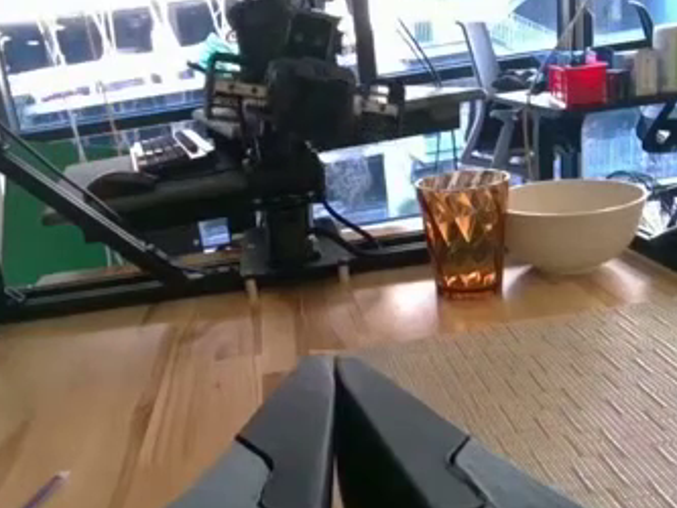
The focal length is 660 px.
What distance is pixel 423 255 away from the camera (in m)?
0.79

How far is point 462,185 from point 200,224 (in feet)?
1.68

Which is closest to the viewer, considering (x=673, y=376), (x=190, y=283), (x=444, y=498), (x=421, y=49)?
(x=444, y=498)

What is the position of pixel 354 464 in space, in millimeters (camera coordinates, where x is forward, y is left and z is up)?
(87, -2, -28)

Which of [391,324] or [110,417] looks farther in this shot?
[391,324]

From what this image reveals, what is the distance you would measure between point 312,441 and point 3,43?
375.2 cm

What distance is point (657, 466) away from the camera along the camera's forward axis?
0.40 metres

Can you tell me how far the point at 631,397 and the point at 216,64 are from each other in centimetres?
41.8

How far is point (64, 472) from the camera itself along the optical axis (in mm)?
438

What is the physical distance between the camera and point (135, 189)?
3.512 ft

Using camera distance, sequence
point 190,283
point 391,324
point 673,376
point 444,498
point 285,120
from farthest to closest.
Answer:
1. point 190,283
2. point 391,324
3. point 285,120
4. point 673,376
5. point 444,498

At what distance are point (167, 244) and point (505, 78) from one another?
9.244ft

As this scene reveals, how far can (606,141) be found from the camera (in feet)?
11.17

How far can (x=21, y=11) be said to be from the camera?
10.494 ft

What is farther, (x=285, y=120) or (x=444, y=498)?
(x=285, y=120)

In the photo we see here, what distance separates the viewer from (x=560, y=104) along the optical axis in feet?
8.11

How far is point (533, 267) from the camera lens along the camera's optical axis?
0.73 metres

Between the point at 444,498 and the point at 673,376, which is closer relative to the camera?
the point at 444,498

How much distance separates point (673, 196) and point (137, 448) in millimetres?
3558

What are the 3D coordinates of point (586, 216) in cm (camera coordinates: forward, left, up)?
(64.9, -23.2, 3.5)

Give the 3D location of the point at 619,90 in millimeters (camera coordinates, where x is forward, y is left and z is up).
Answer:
(2395, -961, 565)

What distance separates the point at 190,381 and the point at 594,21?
354.1 centimetres

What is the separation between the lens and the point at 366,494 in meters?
0.08
